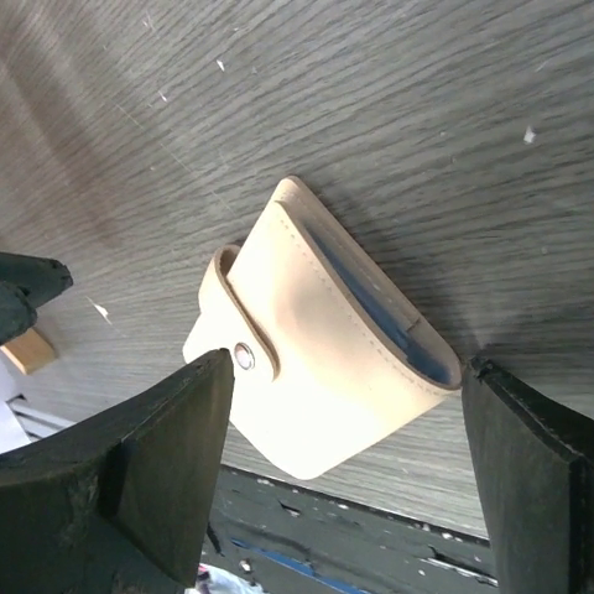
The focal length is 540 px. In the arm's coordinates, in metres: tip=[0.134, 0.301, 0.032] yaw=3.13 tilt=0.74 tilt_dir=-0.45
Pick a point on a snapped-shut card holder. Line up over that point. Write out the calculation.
Snapped-shut card holder: pixel (347, 364)
Going straight down, the gripper lands at: (352, 364)
Offset right in the image ≈ -0.002 m
Offset up in the image ≈ -0.001 m
Image right, in the arm's axes = (cos(yaw), sin(yaw)) = (cos(3.13), sin(3.13)) = (-1.000, 0.012)
Image up, in the arm's axes = (-sin(yaw), cos(yaw)) = (-0.012, -1.000)
Move = offset right × image right + offset up × image up = -0.002 × (-1.000, 0.012) + (-0.001) × (-0.012, -1.000) = (0.002, 0.001) m
Target = tip + move = (0.134, 0.301) + (0.002, 0.001) = (0.136, 0.302) m
Length of the move = √(0.002² + 0.001²) = 0.002 m
Lined up before moving (within 0.02 m)? 0.002 < 0.02, so yes
